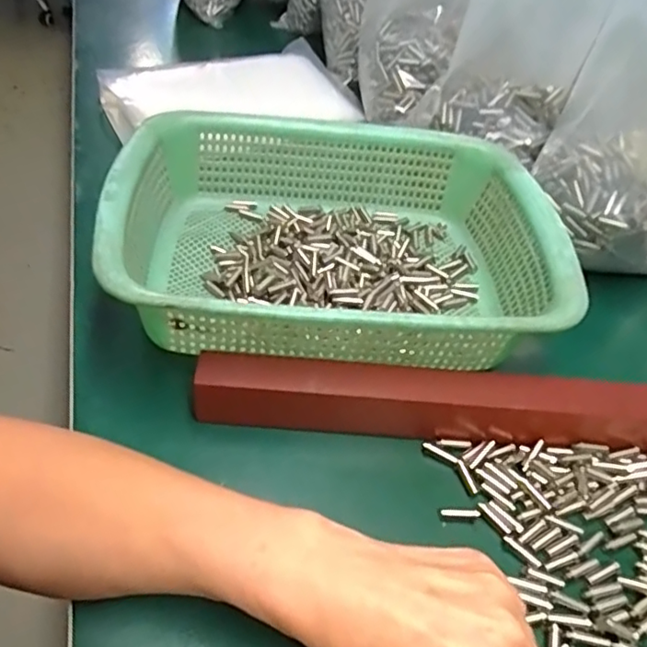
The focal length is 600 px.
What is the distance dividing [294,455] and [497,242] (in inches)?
9.04

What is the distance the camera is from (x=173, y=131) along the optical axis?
17.42 inches

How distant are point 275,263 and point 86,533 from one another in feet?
0.764

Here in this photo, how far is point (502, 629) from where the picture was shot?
0.230m

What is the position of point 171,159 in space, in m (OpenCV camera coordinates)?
(-0.117, -0.127, 0.451)

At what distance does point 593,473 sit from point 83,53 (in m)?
0.683

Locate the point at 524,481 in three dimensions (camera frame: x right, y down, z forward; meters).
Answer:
(0.114, 0.090, 0.350)

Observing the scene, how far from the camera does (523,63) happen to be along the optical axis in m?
0.525

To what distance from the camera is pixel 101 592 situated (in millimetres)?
271

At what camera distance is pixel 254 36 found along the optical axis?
2.650 ft

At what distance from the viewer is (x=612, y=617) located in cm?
30.5

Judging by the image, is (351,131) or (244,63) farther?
(244,63)

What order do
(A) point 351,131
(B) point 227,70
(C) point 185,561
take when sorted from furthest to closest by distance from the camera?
(B) point 227,70 > (A) point 351,131 > (C) point 185,561

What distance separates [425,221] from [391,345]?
18.1 centimetres

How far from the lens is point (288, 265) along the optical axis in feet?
1.415

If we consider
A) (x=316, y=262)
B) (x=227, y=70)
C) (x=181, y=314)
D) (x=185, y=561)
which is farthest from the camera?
(x=227, y=70)

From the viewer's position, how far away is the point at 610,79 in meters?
0.438

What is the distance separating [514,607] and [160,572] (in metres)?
0.146

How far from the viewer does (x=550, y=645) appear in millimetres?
292

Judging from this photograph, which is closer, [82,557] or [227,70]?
[82,557]

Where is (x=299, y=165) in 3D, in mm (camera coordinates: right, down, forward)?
(-20, -130, 486)

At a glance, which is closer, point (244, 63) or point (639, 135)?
point (639, 135)

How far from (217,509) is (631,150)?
42.5 cm
